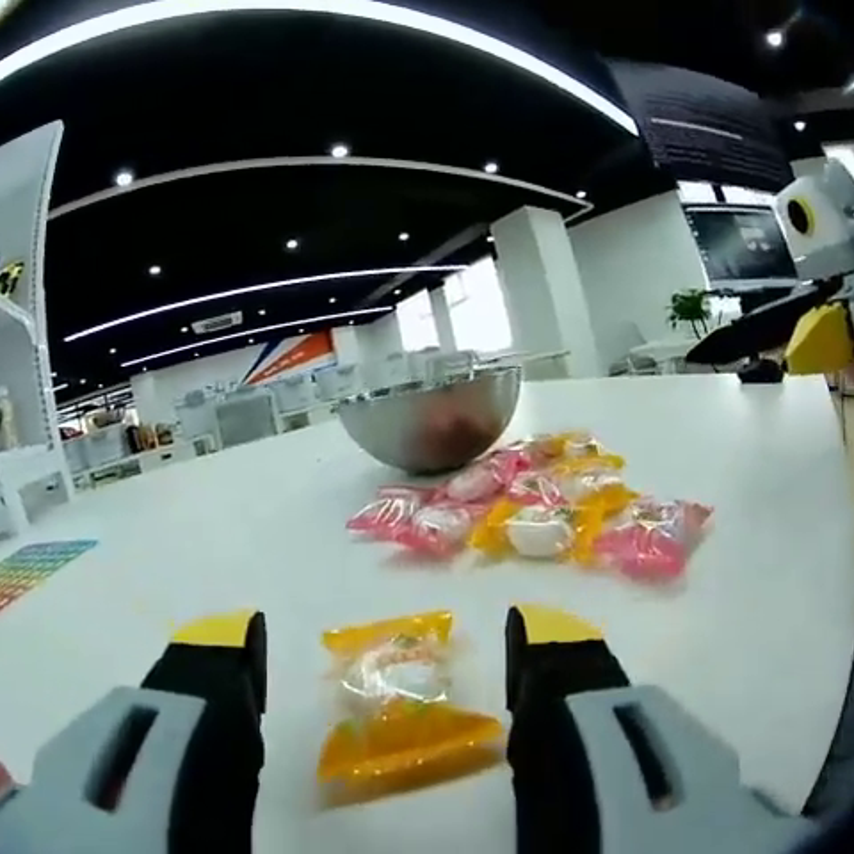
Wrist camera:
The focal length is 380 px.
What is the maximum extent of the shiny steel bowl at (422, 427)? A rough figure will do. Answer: 6 in
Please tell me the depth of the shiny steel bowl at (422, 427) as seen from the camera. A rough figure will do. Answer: 12 in
